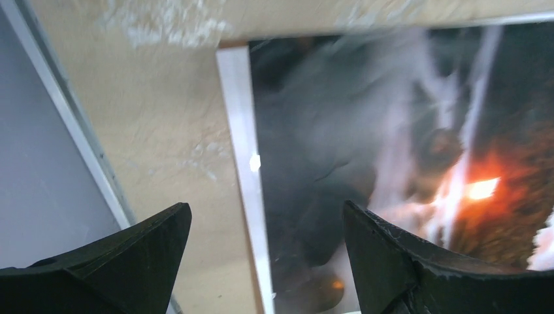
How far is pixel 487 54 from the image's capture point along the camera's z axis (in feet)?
0.716

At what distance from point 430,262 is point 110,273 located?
0.276 ft

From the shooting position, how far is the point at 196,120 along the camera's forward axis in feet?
0.724

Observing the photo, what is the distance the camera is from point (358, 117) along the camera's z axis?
0.230 meters

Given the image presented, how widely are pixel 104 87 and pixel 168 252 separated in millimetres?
152

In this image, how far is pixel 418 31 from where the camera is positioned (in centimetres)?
20.7

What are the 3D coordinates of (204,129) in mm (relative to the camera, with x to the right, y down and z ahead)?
(-61, -24, 224)

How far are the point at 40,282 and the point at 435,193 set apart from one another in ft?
0.950

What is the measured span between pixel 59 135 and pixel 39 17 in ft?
0.274

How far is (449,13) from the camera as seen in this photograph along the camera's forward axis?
206 mm

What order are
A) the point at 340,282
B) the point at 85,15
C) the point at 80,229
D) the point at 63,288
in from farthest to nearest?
the point at 340,282 → the point at 80,229 → the point at 85,15 → the point at 63,288

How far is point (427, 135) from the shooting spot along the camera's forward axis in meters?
0.242

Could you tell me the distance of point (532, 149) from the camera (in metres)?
0.258

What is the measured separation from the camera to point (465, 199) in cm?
27.4

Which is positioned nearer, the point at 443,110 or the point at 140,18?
the point at 140,18

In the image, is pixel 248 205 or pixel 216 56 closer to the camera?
pixel 216 56

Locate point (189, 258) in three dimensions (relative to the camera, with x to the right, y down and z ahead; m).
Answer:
(-0.090, 0.097, 0.275)
